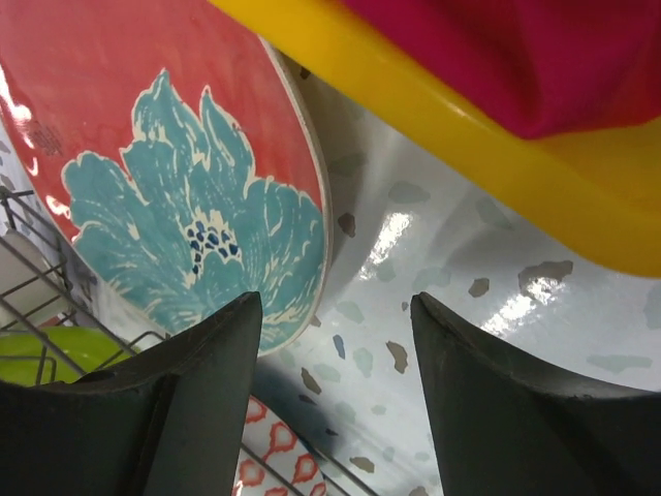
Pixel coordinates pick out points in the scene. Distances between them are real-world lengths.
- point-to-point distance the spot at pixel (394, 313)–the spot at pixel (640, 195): 5 inches
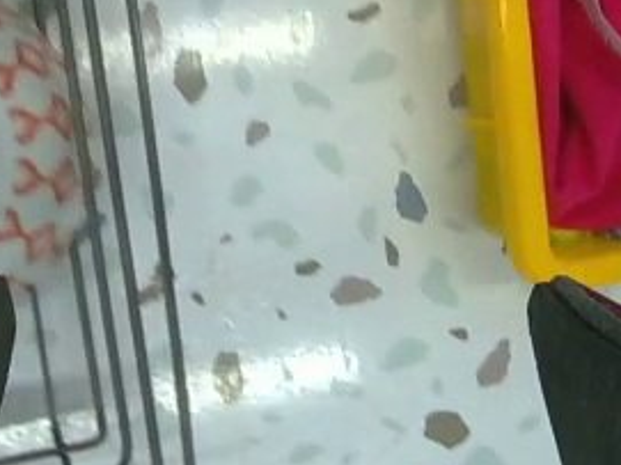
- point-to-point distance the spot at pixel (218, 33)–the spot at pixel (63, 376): 6 inches
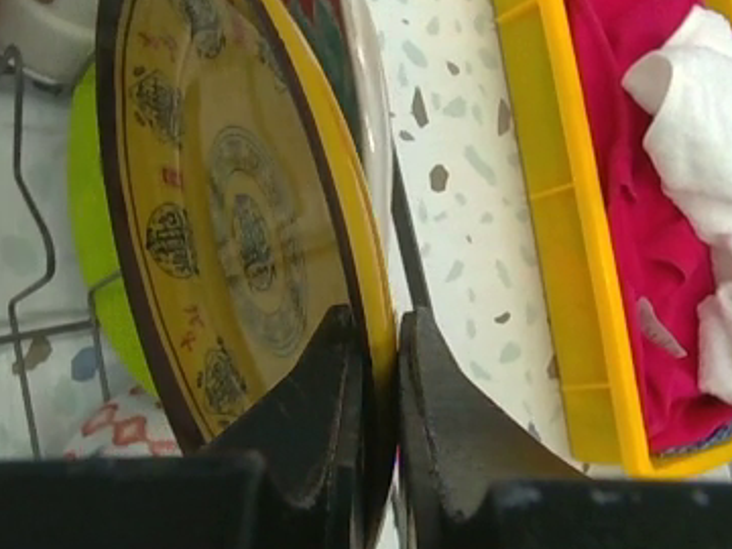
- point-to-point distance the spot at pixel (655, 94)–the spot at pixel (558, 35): 3 inches
